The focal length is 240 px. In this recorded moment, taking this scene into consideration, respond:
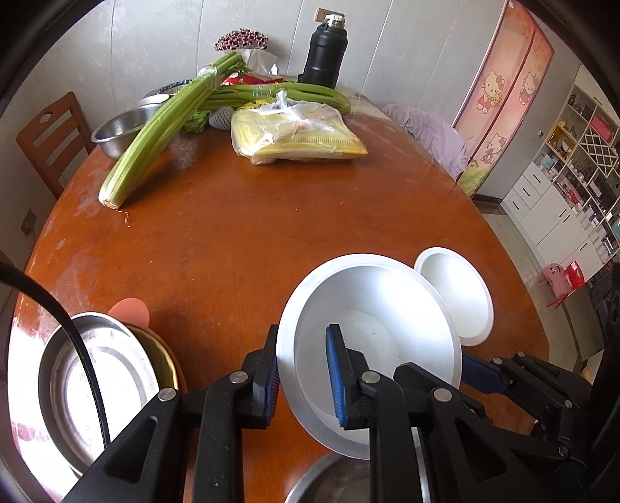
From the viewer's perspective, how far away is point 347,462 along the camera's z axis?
0.14 m

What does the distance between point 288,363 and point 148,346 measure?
4.61 inches

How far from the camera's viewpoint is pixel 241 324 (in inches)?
7.82

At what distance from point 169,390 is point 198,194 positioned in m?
0.27

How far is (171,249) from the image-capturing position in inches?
8.89

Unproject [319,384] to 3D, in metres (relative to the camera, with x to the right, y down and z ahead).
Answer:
(0.007, 0.064, 0.124)

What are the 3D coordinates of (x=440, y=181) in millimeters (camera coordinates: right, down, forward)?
(286, -193, 433)

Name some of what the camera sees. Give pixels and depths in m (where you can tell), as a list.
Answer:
- bagged yellow package (295, 136): 0.306 m
- tabletop (271, 232): 0.261 m
- steel plate (124, 383): 0.124 m
- large white bowl (372, 329): 0.153 m
- black flask (326, 50)

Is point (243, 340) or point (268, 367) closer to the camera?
point (268, 367)

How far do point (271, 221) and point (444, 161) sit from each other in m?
1.23

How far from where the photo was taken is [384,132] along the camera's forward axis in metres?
0.52

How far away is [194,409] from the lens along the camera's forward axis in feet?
0.21

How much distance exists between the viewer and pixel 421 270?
0.20 metres

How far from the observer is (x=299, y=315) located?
4.17 inches

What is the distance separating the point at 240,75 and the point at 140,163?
31.7 centimetres

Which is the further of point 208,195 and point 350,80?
point 350,80

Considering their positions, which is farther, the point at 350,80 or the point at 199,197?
the point at 350,80

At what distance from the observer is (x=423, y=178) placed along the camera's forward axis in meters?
0.42
